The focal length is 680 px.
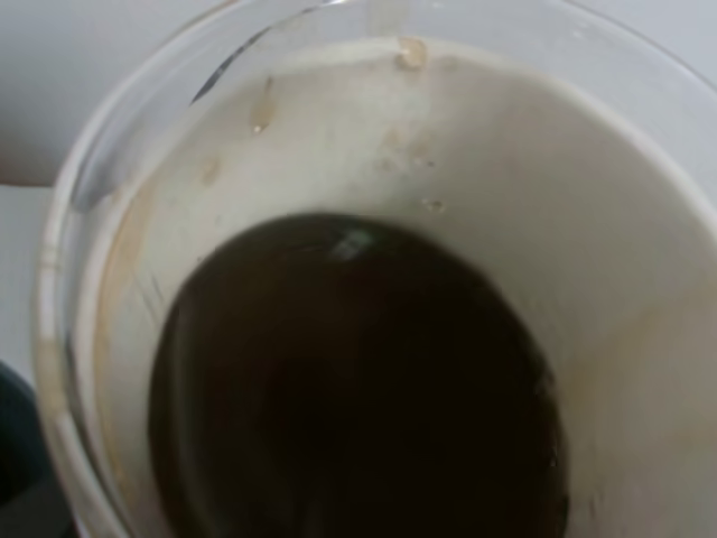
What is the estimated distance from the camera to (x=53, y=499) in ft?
0.26

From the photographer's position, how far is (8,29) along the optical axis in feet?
0.79
